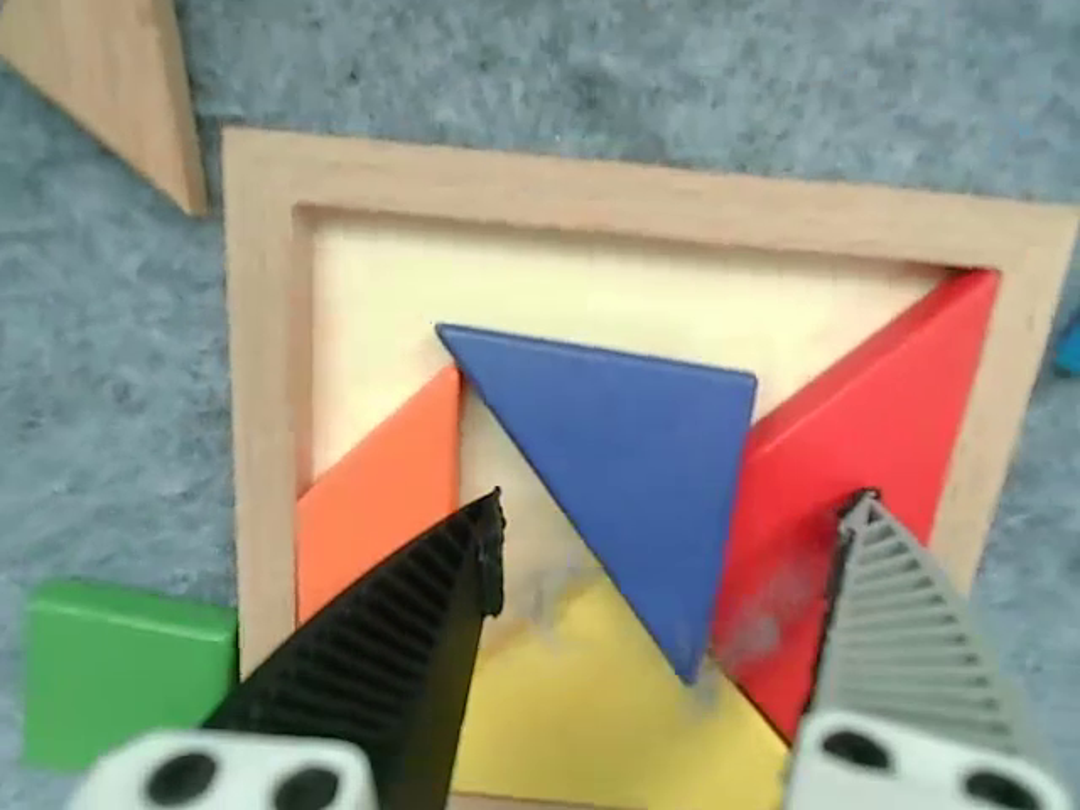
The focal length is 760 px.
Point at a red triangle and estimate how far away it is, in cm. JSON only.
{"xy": [859, 424], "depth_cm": 11.6}
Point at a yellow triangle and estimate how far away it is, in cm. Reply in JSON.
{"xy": [574, 692], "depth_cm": 13.1}
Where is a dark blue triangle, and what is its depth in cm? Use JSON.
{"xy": [635, 456], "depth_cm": 11.4}
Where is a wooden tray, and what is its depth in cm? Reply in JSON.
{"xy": [262, 340], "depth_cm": 11.4}
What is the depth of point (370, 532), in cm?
12.2
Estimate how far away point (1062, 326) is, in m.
0.121
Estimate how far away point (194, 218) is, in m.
0.118
